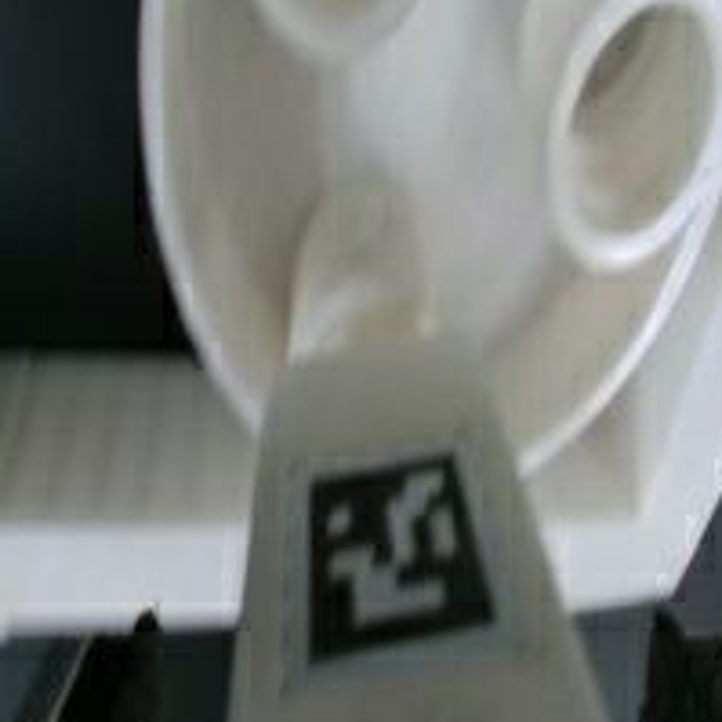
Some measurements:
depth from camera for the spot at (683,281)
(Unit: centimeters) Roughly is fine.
That's 12 centimetres.
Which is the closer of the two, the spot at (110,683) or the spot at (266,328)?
Closer: the spot at (110,683)
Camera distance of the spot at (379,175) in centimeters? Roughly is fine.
Around 12 centimetres.
